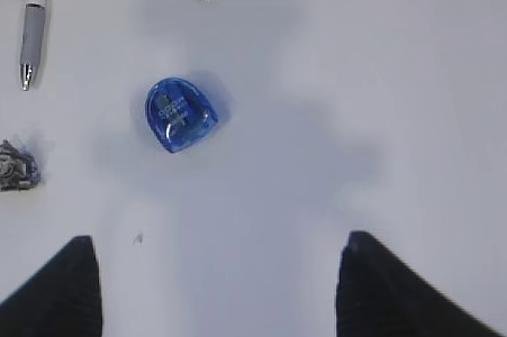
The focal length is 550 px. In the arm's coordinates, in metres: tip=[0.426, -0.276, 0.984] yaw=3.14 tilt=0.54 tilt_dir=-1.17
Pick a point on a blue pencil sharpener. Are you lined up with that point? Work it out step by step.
Blue pencil sharpener: at (181, 116)
Where the gripper would land: (288, 200)
Offset right in the image ≈ -0.059 m
Offset up in the image ≈ 0.048 m
Image right, in the arm's axes = (cos(yaw), sin(yaw)) = (cos(3.14), sin(3.14)) = (-1.000, 0.002)
Image up, in the arm's axes = (-sin(yaw), cos(yaw)) = (-0.002, -1.000)
Move = offset right × image right + offset up × image up = -0.059 × (-1.000, 0.002) + 0.048 × (-0.002, -1.000) = (0.059, -0.048) m
New position = tip + move = (0.426, -0.276) + (0.059, -0.048) = (0.485, -0.324) m
Length of the move = √(0.059² + (-0.048)²) = 0.076 m
Lined up (within 0.02 m)? 0.076 ≥ 0.02, so no
